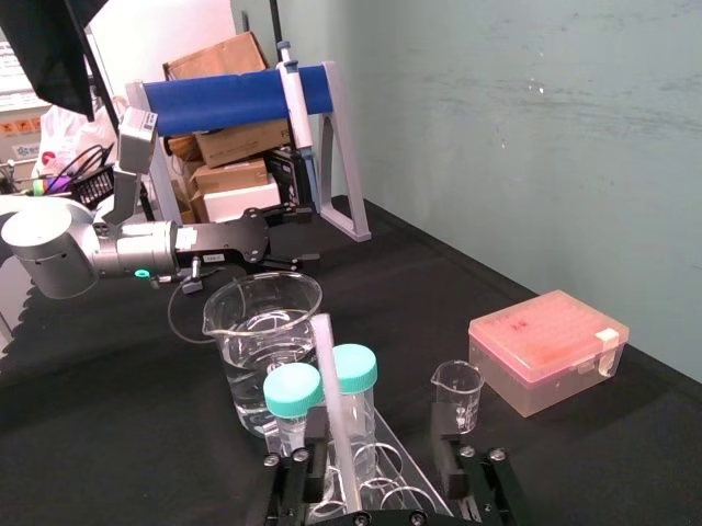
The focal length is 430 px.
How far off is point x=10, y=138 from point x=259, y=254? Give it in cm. 168.5 cm
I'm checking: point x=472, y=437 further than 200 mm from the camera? yes
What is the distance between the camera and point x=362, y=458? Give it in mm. 287 mm
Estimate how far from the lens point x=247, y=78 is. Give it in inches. 24.0 in
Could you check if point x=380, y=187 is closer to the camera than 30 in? no
